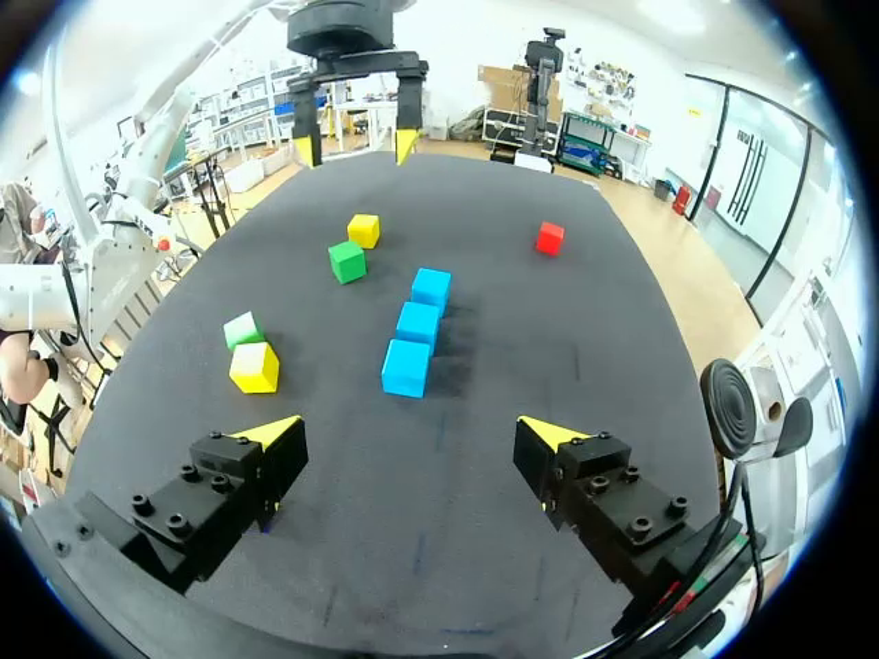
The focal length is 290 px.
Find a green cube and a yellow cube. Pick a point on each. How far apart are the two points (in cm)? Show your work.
Green cube: pixel (346, 254), depth ~ 28.2 cm
Yellow cube: pixel (254, 370), depth ~ 18.8 cm
Difference in the image plane ~ 11.4 cm
Depth difference = 28.2 - 18.8 = 9.4 cm
Distance = sqrt(difference in the image plane**2 + depth difference**2) = sqrt(11.4**2 + 9.4**2) = 14.8 cm
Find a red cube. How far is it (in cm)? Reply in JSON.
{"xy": [551, 236], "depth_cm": 32.9}
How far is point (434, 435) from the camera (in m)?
0.193
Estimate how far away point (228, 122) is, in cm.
201.5
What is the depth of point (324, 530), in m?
0.143
